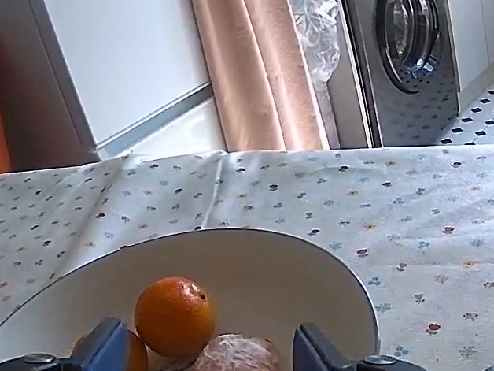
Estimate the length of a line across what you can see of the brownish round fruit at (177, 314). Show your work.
True size ≈ 4.0 cm
Edges: (147, 345), (203, 289)
Size in pixels = sqrt((203 - 147)^2 + (345 - 289)^2) = 79 px
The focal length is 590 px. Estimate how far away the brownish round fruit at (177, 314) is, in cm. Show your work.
Depth = focal length * true size / size in pixels = 590 * 4.0 / 79 = 29.9 cm
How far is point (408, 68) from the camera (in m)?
1.799
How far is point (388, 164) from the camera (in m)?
0.438
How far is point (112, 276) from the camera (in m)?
0.343
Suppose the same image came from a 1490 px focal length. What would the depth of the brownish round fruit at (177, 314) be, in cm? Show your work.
Depth = focal length * true size / size in pixels = 1490 * 4.0 / 79 = 75.4 cm
